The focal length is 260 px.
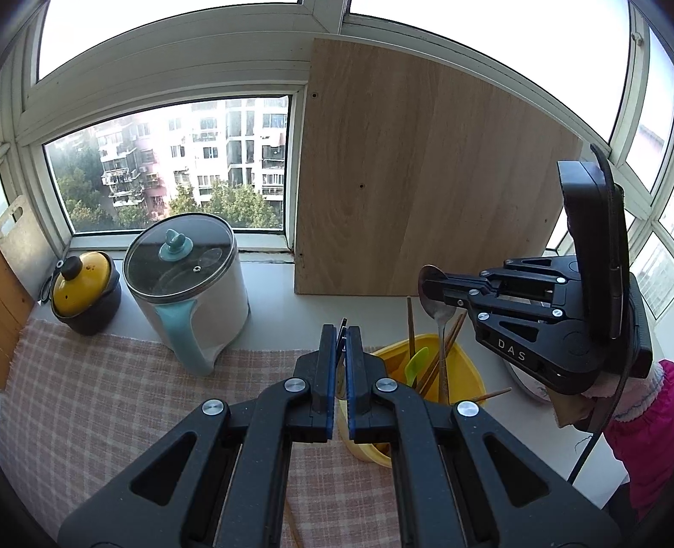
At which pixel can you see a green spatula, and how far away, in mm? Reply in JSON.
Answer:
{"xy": [417, 364], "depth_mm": 259}

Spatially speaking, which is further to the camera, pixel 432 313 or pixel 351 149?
pixel 351 149

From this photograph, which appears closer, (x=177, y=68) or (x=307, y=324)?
(x=177, y=68)

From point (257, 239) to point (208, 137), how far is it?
0.234 meters

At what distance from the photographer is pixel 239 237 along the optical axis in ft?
1.730

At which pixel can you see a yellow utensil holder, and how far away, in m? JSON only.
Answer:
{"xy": [466, 373], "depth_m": 0.252}

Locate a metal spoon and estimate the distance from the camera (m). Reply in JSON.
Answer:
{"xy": [442, 315], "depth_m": 0.203}

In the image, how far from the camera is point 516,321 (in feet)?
0.406

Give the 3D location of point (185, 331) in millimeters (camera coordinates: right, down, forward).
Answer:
(-165, 63, 248)

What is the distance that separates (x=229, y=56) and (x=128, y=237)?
0.473 meters

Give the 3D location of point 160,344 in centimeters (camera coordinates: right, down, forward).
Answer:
(-28.8, 11.7, 34.9)

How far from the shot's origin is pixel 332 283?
465 millimetres

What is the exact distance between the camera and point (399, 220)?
402 millimetres

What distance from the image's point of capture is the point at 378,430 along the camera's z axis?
0.064 metres

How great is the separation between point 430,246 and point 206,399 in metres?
0.433

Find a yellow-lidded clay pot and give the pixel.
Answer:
(84, 292)

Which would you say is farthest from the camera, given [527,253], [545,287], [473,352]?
[527,253]

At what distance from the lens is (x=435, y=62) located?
0.251 meters

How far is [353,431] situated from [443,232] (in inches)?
16.31

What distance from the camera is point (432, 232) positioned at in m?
0.419

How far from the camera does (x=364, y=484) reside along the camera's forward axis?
0.258 metres

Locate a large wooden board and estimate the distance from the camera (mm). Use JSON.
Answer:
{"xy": [423, 177], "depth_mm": 359}
